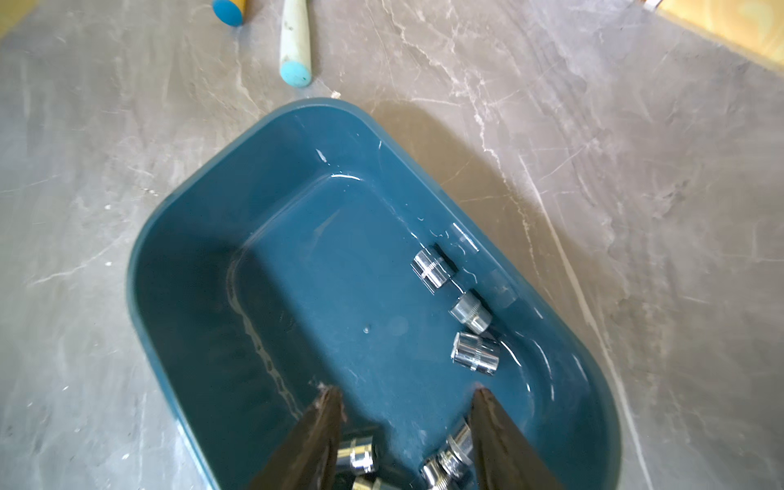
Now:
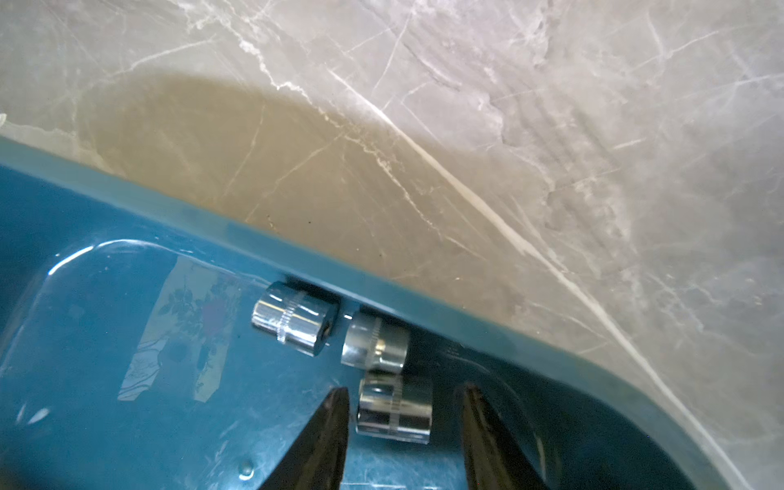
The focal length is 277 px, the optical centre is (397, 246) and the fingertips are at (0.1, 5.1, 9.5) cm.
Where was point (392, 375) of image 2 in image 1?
[476, 335]
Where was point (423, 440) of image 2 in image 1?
[490, 371]
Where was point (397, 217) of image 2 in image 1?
[519, 258]
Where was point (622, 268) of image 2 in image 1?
[650, 372]
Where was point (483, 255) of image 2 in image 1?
[561, 310]
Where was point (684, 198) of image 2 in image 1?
[718, 356]
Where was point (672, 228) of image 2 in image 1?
[700, 369]
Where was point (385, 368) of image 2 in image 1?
[473, 328]
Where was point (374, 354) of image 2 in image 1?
[470, 318]
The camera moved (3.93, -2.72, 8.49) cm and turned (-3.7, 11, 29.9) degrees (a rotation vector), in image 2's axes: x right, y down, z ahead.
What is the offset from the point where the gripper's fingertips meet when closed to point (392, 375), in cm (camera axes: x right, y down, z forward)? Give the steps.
In image 1: (476, 335)
Lens distortion: small
Without the rotation = (476, 335) rotated by (3.7, -11, -29.9) degrees = (449, 278)
Parallax in y = 278 - 375 = -97 px
Pixels from centre = 278 - 246 = 32 px
Depth = (focal length * move down - pixels from centre * move ahead) / parallax = (277 * (-2.72) - 32 * 8.49) / (-97) = (-753.44 - 271.68) / (-97) = -1025.12 / (-97) = 10.6 cm
Right of the camera ≈ -0.2 cm
Down from the camera ≈ 4.6 cm
From the fingertips = (right, down, depth) - fingertips = (-0.2, 4.6, 10.6) - (0.1, 5.1, 9.5) = (-0.3, -0.5, 1.1) cm
If I closed now, would that point be between the fingertips? maybe
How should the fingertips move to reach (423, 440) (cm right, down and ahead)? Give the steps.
In image 1: (490, 371)
Lens distortion: small
Without the rotation = (490, 371) rotated by (3.7, -11, -29.9) degrees = (475, 300)
Parallax in y = 300 - 440 = -140 px
Pixels from centre = 300 - 246 = 54 px
Depth = (focal length * move down - pixels from centre * move ahead) / parallax = (277 * (-2.72) - 54 * 8.49) / (-140) = (-753.44 - 458.46) / (-140) = -1211.9 / (-140) = 8.7 cm
Right of the camera ≈ 0.8 cm
Down from the camera ≈ 5.7 cm
From the fingertips = (right, down, depth) - fingertips = (0.8, 5.7, 8.7) - (0.1, 5.1, 9.5) = (0.7, 0.6, -0.8) cm
If I closed now, would that point be between the fingertips? yes
